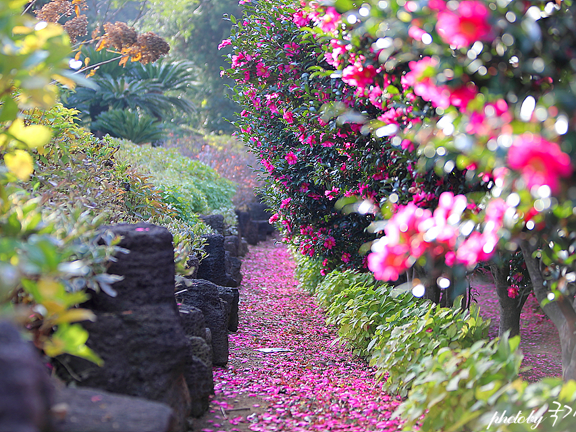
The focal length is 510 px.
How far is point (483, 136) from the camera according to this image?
1.68 meters

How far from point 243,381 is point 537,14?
332cm

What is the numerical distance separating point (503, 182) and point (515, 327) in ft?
11.3

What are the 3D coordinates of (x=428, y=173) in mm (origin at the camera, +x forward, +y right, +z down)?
(3546, 987, -297)

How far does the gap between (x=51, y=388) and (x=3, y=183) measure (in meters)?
1.12

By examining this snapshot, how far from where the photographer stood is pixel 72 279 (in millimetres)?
2447

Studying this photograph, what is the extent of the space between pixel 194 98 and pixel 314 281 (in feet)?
73.9

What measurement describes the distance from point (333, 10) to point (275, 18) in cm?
300

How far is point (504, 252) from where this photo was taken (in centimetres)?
347

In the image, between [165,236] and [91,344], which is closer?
[91,344]

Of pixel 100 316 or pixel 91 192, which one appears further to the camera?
pixel 91 192

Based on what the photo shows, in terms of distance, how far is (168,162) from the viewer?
12.0 metres

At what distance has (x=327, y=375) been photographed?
4285 mm

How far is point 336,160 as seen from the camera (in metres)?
5.41

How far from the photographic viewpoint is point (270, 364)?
4647mm

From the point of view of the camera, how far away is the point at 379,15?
7.14 ft

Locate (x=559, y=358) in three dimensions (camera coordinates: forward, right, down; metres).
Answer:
(5.54, 2.99, 1.57)

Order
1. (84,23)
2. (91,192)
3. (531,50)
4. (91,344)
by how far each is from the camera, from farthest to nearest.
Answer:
(84,23)
(91,192)
(91,344)
(531,50)

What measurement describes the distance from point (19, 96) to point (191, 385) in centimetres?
265

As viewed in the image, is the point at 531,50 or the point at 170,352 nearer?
the point at 531,50

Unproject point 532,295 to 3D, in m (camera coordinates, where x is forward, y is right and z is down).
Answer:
(6.60, 3.21, 1.04)

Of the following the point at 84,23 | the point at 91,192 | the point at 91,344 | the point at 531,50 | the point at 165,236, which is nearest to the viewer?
the point at 531,50

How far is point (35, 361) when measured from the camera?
1.63 metres
